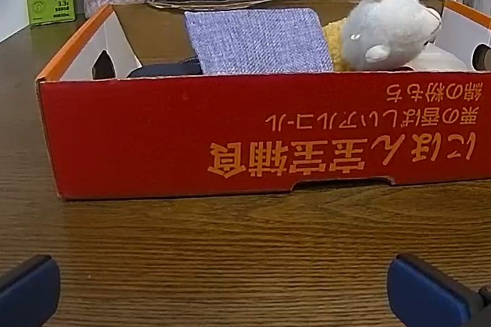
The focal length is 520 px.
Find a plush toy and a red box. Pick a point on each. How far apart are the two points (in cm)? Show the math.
Plush toy: pixel (388, 29), depth ≈ 31.1 cm
Red box: pixel (123, 135), depth ≈ 26.7 cm
Difference across the image ≈ 16.9 cm
Depth difference = 31.1 - 26.7 = 4.4 cm
Distance = √(difference across the image² + depth difference²) = √(16.9² + 4.4²) = 17.5 cm
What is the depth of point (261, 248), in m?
0.25
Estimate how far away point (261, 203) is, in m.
0.28
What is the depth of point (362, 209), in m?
0.27
